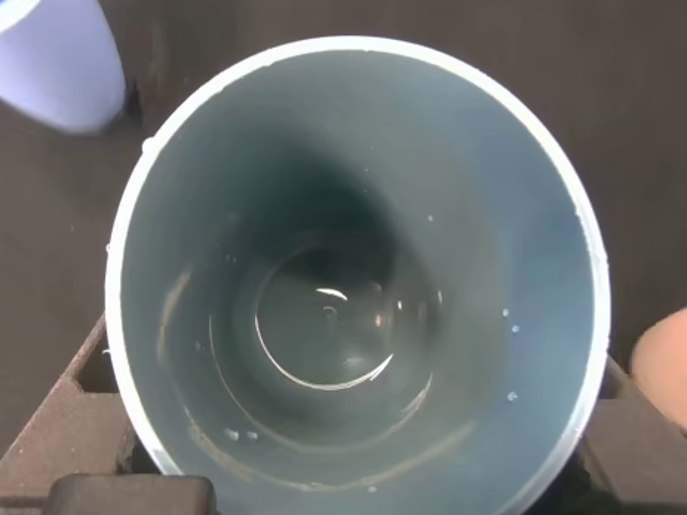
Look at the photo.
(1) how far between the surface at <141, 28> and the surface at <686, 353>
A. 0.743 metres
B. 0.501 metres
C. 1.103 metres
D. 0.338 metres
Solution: D.
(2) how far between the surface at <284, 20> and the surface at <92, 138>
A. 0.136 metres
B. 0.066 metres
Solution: A.
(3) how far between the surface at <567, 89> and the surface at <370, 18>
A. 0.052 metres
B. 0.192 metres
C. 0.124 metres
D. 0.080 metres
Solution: C.
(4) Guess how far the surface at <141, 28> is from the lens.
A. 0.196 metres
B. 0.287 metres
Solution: B.
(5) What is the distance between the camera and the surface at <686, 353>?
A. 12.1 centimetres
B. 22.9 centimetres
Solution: B.
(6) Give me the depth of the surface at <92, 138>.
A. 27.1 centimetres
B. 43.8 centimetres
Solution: A.
